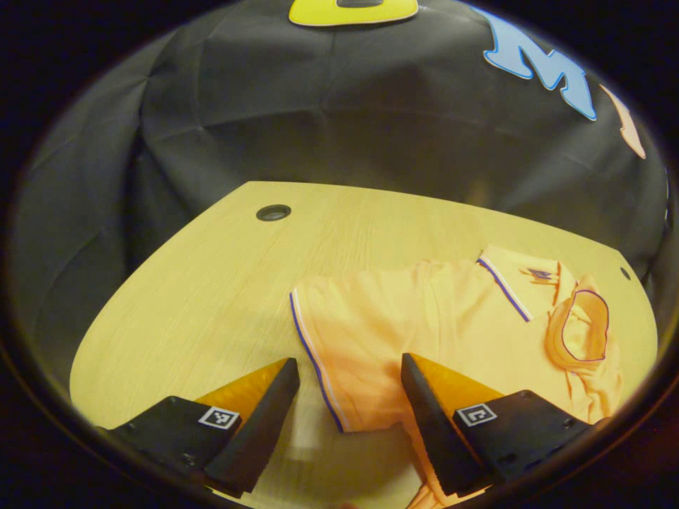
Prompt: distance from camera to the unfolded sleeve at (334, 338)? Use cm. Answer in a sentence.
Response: Looking through the camera, the unfolded sleeve at (334, 338) is about 16.8 cm away.

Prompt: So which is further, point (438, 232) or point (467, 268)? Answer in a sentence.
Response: Measured from the camera, the farther of point (438, 232) and point (467, 268) is point (438, 232).

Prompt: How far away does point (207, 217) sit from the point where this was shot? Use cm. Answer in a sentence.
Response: Seen from the camera, point (207, 217) lies at a depth of 33.7 cm.

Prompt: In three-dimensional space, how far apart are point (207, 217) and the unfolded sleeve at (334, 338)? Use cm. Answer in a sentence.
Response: A straight line from point (207, 217) to the unfolded sleeve at (334, 338) would be 31.6 cm long.

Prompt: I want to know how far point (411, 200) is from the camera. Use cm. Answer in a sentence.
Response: In camera coordinates, point (411, 200) has a depth of 40.4 cm.

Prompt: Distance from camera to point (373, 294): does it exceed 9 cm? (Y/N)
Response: Y

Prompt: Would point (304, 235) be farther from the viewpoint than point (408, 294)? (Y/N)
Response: Y

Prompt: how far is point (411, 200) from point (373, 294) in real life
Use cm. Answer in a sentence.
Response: A straight line from point (373, 294) to point (411, 200) would be 27.5 cm long.

